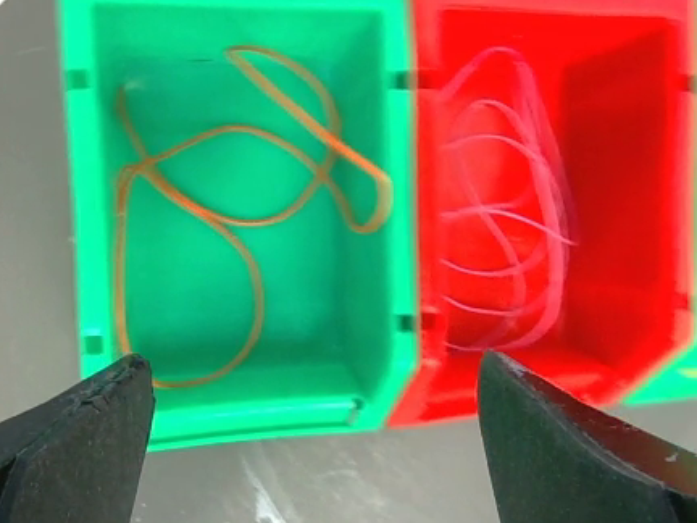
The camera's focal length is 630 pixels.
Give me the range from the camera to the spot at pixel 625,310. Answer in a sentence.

The spot at pixel 625,310 lies at roughly 300 millimeters from the camera.

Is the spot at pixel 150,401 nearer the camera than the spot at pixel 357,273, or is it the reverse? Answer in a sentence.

When the spot at pixel 150,401 and the spot at pixel 357,273 are compared by distance to the camera, the closer is the spot at pixel 150,401.

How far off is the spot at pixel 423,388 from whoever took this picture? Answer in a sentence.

The spot at pixel 423,388 sits 258 millimeters from the camera.

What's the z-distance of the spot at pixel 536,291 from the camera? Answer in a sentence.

The camera is separated from the spot at pixel 536,291 by 334 millimeters.

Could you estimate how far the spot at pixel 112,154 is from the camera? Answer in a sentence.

The distance from the camera to the spot at pixel 112,154 comes out to 277 millimeters.

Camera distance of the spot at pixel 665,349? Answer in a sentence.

The distance from the camera to the spot at pixel 665,349 is 275 millimeters.

